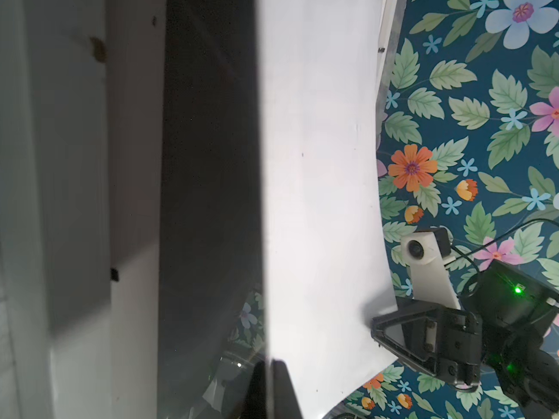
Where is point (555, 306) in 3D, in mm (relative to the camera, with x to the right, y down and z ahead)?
(294, 97, 310)

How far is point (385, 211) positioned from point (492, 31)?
0.335 m

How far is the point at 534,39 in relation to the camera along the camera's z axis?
0.455 meters

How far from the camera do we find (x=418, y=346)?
26.7cm

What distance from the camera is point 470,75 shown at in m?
0.503

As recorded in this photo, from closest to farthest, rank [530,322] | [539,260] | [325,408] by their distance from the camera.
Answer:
1. [325,408]
2. [530,322]
3. [539,260]

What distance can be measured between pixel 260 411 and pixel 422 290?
0.279 m

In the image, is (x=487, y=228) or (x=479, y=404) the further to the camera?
(x=479, y=404)

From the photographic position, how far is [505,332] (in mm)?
316

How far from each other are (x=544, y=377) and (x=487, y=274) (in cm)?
10.2

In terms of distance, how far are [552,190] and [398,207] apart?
241 mm

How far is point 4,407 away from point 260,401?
8.9 centimetres

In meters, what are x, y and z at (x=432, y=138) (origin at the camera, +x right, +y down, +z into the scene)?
(0.290, -0.126, 0.554)

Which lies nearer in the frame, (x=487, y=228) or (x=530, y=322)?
(x=530, y=322)

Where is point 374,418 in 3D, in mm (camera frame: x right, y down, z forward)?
(254, 524, 765)

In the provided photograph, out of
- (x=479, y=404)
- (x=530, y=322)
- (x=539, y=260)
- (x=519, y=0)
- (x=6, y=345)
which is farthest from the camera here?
(x=479, y=404)

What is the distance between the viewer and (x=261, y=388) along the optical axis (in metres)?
0.077

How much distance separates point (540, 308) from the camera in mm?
307

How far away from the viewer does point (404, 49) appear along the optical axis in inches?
21.24

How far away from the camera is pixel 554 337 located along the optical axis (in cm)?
53.3

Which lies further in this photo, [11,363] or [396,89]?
[396,89]

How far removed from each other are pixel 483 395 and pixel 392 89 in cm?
63.1

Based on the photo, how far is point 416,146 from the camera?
1.871 feet
